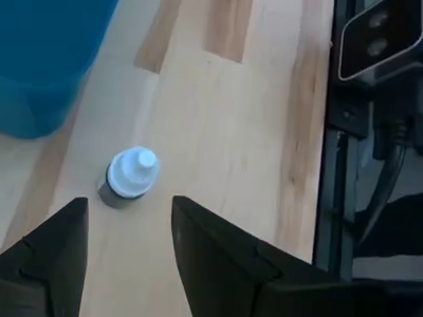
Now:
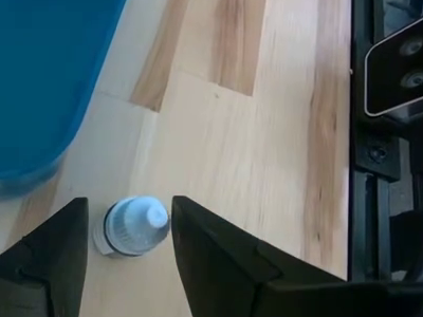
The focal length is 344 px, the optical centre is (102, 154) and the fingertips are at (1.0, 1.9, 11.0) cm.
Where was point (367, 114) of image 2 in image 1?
[340, 79]
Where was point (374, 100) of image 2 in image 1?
[346, 67]
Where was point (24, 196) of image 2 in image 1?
[44, 139]
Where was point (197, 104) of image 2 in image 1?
[193, 68]
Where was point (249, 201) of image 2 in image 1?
[233, 150]
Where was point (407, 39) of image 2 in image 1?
[375, 13]
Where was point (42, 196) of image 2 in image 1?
[58, 141]
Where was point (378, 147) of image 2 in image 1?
[349, 109]
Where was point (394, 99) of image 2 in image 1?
[362, 65]
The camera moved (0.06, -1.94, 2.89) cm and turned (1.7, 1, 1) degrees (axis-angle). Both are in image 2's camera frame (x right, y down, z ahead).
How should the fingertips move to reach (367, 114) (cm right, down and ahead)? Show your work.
Match in image 1: (340, 79)
Lens distortion: small
With the camera's turn undone = (340, 79) rotated by (-1.7, -1, -1) degrees = (329, 86)
Disparity in x = 329 − 367 = -38 px
Pixels from centre = 329 − 102 = 227 px
Depth = (focal length × move right − pixels from centre × move ahead) / disparity = (344 × 0.06 − 227 × 2.89) / (-38) = (20.64 − 656.03) / (-38) = -635.39 / (-38) = 16.7 cm
Right of the camera ≈ 13.1 cm
Down from the camera ≈ -2.0 cm
Offset = (right, down, depth) − fingertips = (13.1, -2.0, 16.7) − (1.0, 1.9, 11.0) = (12.1, -3.9, 5.7) cm
Is that point where the fingertips would close? no
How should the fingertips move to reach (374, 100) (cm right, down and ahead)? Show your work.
Match in image 1: (346, 67)
Lens distortion: small
With the camera's turn undone = (346, 67) rotated by (-1.7, -1, -1) degrees = (334, 75)
Disparity in x = 334 − 374 = -40 px
Pixels from centre = 334 − 102 = 232 px
Depth = (focal length × move right − pixels from centre × move ahead) / disparity = (344 × 0.06 − 232 × 2.89) / (-40) = (20.64 − 670.48) / (-40) = -649.84 / (-40) = 16.2 cm
Right of the camera ≈ 13.1 cm
Down from the camera ≈ -2.6 cm
Offset = (right, down, depth) − fingertips = (13.1, -2.6, 16.2) − (1.0, 1.9, 11.0) = (12.1, -4.5, 5.2) cm
Is that point where the fingertips would close? no
